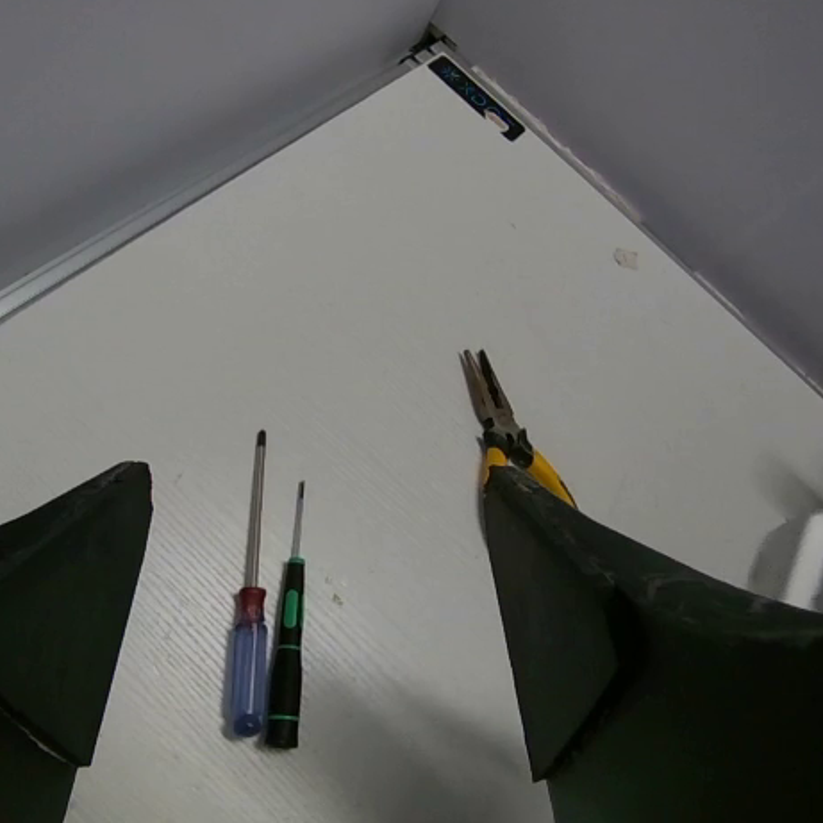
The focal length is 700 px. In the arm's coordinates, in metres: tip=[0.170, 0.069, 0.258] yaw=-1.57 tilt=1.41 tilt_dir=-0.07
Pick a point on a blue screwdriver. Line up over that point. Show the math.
Blue screwdriver: at (249, 648)
Spot straight below the gripper: (134, 656)
Gap right in the picture ~ 0.055 m
Gap up in the picture ~ 0.006 m
Picture right, in the arm's axes = (cos(yaw), sin(yaw)) = (cos(-1.57), sin(-1.57)) = (0.001, -1.000)
Picture up, in the arm's axes = (-sin(yaw), cos(yaw)) = (1.000, 0.001)
Move = gap right * picture right + gap up * picture up = 0.055 * (0.001, -1.000) + 0.006 * (1.000, 0.001) = (0.006, -0.055) m
New position = tip + move = (0.170, 0.069) + (0.006, -0.055) = (0.176, 0.014) m
Length of the move = sqrt(0.006**2 + (-0.055)**2) = 0.055 m
Lined up to begin with (within 0.02 m)? 0.055 >= 0.02, so no
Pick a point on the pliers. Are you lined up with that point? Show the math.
Pliers: at (506, 440)
Spot straight below the gripper: (134, 656)
Gap right in the picture ~ 0.227 m
Gap up in the picture ~ 0.156 m
Picture right, in the arm's axes = (cos(yaw), sin(yaw)) = (cos(-1.57), sin(-1.57)) = (0.001, -1.000)
Picture up, in the arm's axes = (-sin(yaw), cos(yaw)) = (1.000, 0.001)
Move = gap right * picture right + gap up * picture up = 0.227 * (0.001, -1.000) + 0.156 * (1.000, 0.001) = (0.156, -0.227) m
New position = tip + move = (0.170, 0.069) + (0.156, -0.227) = (0.326, -0.158) m
Length of the move = sqrt(0.156**2 + (-0.227)**2) = 0.275 m
Lined up (within 0.02 m)? 0.275 >= 0.02, so no
